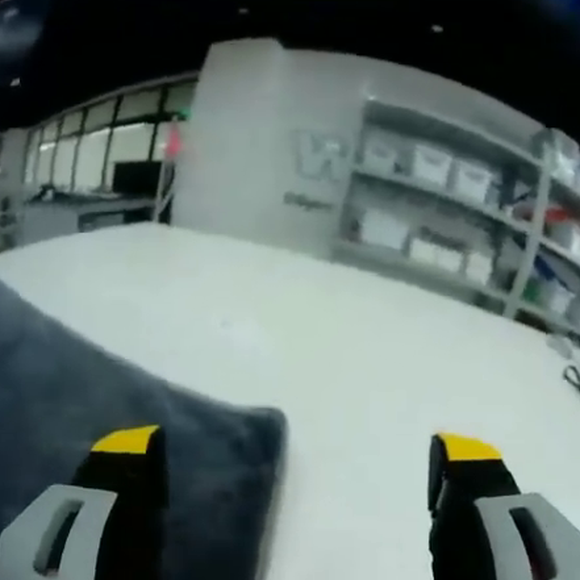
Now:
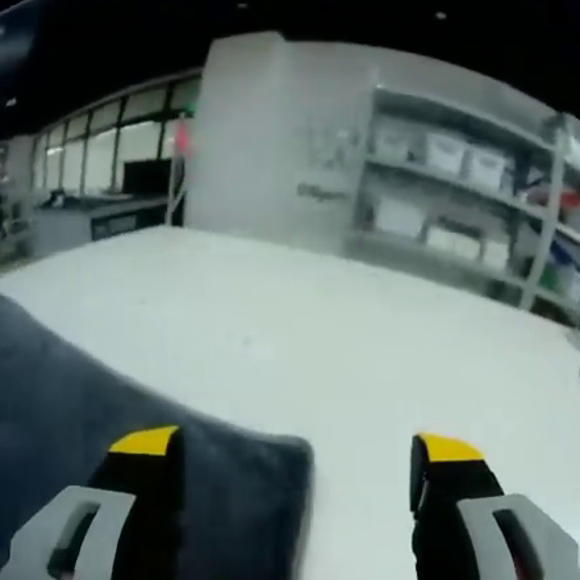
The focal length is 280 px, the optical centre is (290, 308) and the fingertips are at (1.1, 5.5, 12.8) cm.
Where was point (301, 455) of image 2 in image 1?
[275, 427]
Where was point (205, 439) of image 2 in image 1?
[181, 411]
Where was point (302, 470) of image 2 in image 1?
[275, 441]
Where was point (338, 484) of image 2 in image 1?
[315, 460]
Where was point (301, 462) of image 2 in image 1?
[275, 433]
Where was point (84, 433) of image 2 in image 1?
[61, 402]
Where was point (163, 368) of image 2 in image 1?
[144, 345]
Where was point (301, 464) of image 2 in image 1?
[275, 436]
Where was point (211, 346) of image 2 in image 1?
[192, 327]
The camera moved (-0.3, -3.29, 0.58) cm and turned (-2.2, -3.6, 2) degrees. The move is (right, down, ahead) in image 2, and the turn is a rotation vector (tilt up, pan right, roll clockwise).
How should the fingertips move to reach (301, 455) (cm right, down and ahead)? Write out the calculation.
Match in image 1: (275, 427)
Lens distortion: too large to triangulate
Depth ≈ 20.9 cm
Right of the camera ≈ 0.9 cm
Down from the camera ≈ 12.2 cm
Offset = (right, down, depth) - fingertips = (0.9, 12.2, 20.9) - (1.1, 5.5, 12.8) = (-0.2, 6.7, 8.1) cm
Between the fingers? no
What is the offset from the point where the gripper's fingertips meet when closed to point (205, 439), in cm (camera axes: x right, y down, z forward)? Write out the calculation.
Match in image 1: (181, 411)
Lens distortion: too large to triangulate
Depth ≈ 21.8 cm
Right of the camera ≈ -7.4 cm
Down from the camera ≈ 11.6 cm
Offset = (right, down, depth) - fingertips = (-7.4, 11.6, 21.8) - (1.1, 5.5, 12.8) = (-8.5, 6.1, 9.0) cm
Between the fingers? no
